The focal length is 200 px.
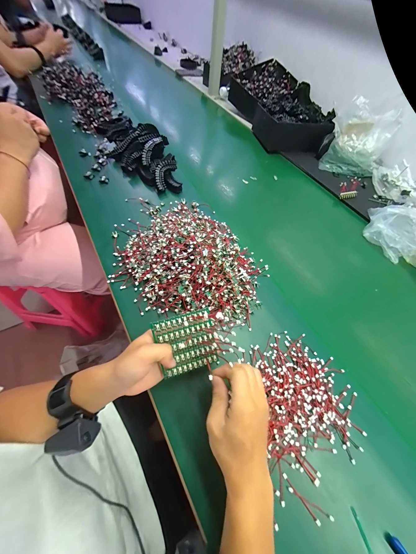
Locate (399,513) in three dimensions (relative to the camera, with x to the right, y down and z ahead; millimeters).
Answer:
(250, 309, 266)

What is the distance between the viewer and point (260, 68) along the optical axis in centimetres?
86.5

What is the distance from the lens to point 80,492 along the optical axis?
0.303 meters

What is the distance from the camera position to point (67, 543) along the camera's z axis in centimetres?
24.7

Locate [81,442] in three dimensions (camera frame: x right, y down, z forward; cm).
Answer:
(-15.2, 19.9, 24.5)

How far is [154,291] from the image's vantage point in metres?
0.382

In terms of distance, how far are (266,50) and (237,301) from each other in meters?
1.409

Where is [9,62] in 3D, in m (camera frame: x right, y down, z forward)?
(-0.901, -0.972, 0.926)

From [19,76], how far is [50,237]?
1.063 m

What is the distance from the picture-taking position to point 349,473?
27.7 centimetres

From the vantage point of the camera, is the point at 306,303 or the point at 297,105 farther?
the point at 297,105

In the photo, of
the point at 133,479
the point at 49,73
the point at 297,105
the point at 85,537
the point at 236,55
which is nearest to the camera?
the point at 85,537

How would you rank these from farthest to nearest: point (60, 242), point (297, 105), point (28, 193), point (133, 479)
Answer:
point (297, 105)
point (60, 242)
point (28, 193)
point (133, 479)

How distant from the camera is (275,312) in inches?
25.68

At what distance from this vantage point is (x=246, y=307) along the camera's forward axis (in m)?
0.392

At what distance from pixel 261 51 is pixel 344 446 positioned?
5.235 feet

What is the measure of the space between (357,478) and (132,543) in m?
0.357

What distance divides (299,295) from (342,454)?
1.352 ft

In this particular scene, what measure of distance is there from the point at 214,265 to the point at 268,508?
0.311 meters

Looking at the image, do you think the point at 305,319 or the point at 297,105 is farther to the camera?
the point at 297,105

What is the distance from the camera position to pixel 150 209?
513mm

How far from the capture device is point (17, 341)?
1014 millimetres

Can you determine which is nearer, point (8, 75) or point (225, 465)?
point (225, 465)
